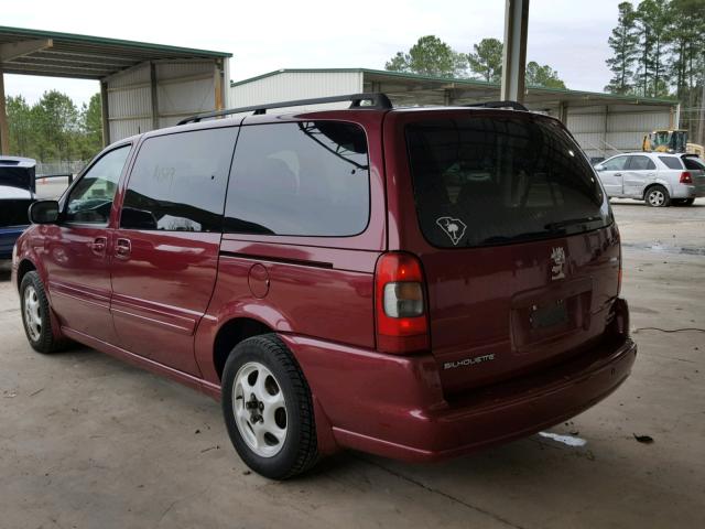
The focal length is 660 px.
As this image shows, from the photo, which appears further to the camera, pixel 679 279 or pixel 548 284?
pixel 679 279

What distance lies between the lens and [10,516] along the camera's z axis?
2.91 m

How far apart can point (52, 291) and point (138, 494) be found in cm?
238

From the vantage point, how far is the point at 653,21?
243ft

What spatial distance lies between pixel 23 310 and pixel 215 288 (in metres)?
2.95

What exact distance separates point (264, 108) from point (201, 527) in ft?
6.77

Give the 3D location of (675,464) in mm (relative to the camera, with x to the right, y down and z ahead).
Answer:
(1607, 994, 3305)

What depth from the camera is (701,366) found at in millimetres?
4781

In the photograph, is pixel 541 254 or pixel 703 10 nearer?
pixel 541 254

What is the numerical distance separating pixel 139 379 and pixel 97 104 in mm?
80872

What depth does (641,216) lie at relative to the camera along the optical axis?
16.8m

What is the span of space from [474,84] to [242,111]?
33301 mm

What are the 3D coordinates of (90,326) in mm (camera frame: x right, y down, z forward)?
(-1786, 425, 4539)

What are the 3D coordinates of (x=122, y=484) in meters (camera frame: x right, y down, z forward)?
(-1.10, 1.05, 3.18)

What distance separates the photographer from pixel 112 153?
454cm

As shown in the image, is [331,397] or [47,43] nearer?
[331,397]

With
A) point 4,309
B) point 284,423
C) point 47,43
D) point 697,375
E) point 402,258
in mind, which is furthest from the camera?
point 47,43

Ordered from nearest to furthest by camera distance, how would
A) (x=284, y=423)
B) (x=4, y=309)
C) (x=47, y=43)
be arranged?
(x=284, y=423) → (x=4, y=309) → (x=47, y=43)

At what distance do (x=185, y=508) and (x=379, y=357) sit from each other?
117 cm

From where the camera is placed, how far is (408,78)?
32750 mm

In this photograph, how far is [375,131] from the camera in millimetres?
2717

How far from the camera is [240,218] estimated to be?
10.7 ft

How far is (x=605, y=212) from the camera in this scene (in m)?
3.42
